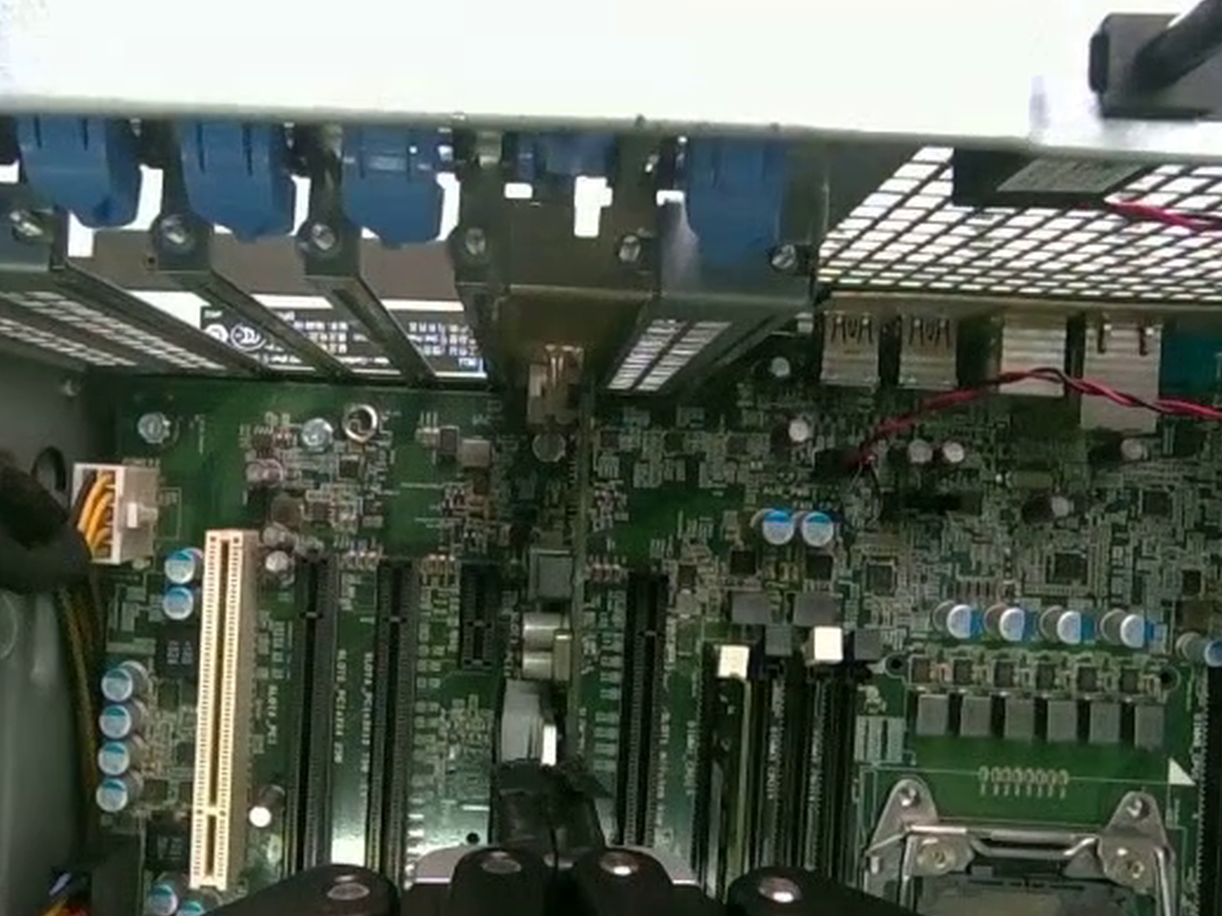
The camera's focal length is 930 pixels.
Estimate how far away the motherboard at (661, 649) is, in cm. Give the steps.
Actual size ≈ 27.3 cm
Endpoints: (109, 608), (1206, 691)
Apparent size = √((1206 − 109)² + (691 − 608)²) = 1100 px
Distance from the camera = focal length × actual size / apparent size = 930 × 27.3 / 1100 = 23.1 cm
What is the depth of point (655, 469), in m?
0.231
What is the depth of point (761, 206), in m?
0.111
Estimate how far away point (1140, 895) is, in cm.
22.4
